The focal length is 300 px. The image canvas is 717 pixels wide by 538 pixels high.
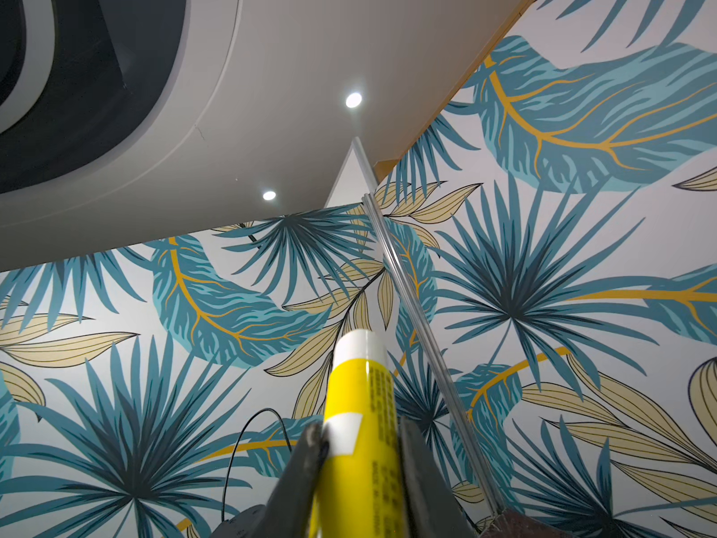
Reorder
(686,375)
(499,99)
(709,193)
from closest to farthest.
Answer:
1. (709,193)
2. (686,375)
3. (499,99)

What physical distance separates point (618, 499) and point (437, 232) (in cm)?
62.9

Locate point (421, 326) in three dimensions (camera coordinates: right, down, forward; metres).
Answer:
(0.195, 0.163, 0.934)

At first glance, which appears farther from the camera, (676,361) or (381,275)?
(381,275)

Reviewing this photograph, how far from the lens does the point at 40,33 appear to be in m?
1.123

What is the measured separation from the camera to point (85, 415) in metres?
0.591

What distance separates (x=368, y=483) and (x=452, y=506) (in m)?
0.019

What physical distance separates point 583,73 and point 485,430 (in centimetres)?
79.8

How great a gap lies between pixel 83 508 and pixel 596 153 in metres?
1.069

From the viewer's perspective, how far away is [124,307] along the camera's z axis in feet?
2.171

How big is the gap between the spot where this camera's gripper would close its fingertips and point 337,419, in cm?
1.2

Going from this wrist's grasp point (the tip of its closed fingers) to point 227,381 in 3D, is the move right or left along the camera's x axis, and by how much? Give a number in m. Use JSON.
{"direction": "left", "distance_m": 0.303}

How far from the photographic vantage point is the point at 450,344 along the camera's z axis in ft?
2.889

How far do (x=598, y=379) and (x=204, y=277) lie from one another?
865mm

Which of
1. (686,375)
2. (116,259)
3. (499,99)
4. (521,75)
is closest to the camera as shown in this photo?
(686,375)

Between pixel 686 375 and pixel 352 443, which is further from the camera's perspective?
pixel 686 375

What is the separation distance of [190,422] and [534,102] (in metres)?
0.909

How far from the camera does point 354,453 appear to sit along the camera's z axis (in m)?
0.079

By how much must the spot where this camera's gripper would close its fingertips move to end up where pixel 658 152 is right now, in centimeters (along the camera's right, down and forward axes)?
(43.1, -20.6, 33.6)

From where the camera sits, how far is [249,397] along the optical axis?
71.1 cm

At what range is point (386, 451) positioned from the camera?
8.2 cm

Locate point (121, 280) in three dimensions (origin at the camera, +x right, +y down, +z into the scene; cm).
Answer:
(-52.9, 2.3, 67.3)

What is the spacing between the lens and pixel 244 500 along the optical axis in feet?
2.150

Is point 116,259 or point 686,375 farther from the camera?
point 116,259

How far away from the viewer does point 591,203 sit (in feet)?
1.683

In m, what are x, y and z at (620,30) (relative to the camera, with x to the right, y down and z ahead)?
(0.381, -0.323, 0.434)

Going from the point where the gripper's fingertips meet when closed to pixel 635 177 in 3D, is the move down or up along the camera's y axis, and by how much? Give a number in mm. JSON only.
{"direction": "up", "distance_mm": 179}
